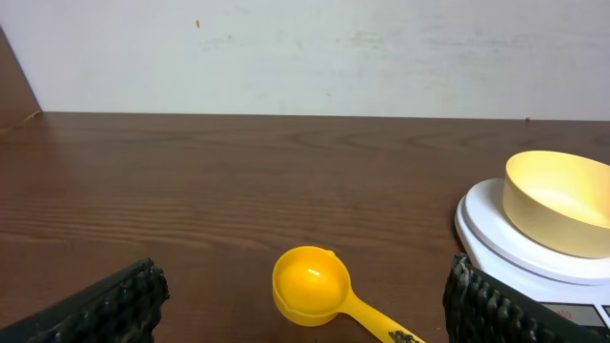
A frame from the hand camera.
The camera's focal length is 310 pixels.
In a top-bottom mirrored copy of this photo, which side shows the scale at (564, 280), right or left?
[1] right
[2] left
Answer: [1]
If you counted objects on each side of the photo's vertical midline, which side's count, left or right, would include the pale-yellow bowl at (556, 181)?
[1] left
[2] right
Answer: [2]
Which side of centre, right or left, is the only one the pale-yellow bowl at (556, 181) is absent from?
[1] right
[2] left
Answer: [2]
